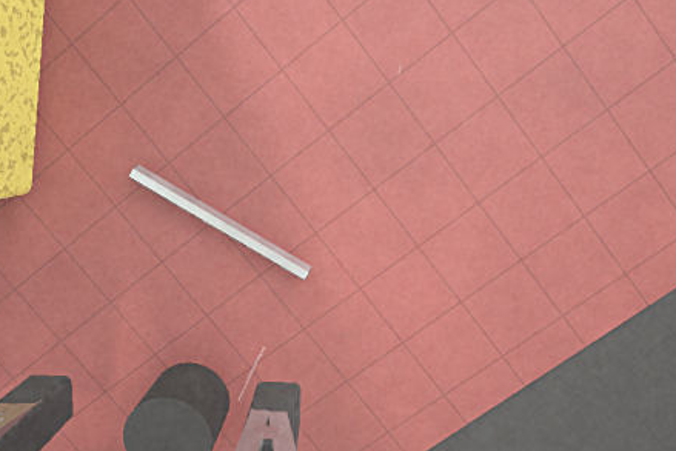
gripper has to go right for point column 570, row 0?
yes
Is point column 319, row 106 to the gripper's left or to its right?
right
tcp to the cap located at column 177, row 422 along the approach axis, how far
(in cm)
approx. 4.1 cm
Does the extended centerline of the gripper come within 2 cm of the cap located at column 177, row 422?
no
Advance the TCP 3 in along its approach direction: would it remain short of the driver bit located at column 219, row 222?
no
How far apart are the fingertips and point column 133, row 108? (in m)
approx. 0.090 m
